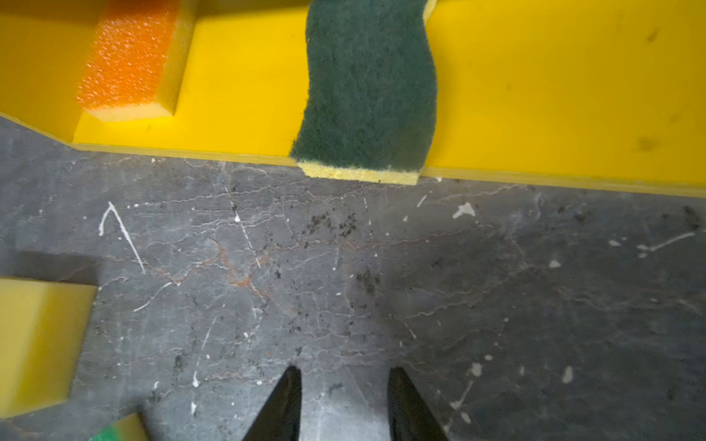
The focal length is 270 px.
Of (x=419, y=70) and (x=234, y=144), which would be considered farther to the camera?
(x=234, y=144)

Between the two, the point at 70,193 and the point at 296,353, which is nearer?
the point at 296,353

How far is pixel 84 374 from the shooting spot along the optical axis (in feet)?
0.558

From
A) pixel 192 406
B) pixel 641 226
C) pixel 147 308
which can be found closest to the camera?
pixel 641 226

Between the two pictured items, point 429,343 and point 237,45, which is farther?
point 237,45

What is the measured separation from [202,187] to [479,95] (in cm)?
18.2

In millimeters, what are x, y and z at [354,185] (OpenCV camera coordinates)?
(0, -20, 161)

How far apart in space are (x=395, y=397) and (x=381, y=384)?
45 mm

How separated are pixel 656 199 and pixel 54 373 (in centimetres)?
34.7

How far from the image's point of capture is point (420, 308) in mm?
137

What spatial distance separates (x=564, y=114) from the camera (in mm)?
134

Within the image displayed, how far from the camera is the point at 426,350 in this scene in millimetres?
132

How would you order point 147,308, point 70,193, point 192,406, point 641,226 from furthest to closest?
1. point 70,193
2. point 147,308
3. point 192,406
4. point 641,226

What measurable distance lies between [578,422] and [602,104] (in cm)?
13.4

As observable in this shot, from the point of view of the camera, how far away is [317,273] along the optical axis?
0.153 m

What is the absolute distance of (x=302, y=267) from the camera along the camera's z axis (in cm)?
15.6

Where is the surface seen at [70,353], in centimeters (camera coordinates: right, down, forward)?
(-18.9, 8.3, 16.9)

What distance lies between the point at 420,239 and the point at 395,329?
0.152 feet

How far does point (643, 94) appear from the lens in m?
0.128

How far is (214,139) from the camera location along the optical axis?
0.582ft

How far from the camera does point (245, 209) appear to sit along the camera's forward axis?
0.569ft

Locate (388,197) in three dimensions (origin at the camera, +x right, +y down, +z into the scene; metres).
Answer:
(0.020, -0.012, 0.155)

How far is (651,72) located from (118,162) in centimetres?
33.8
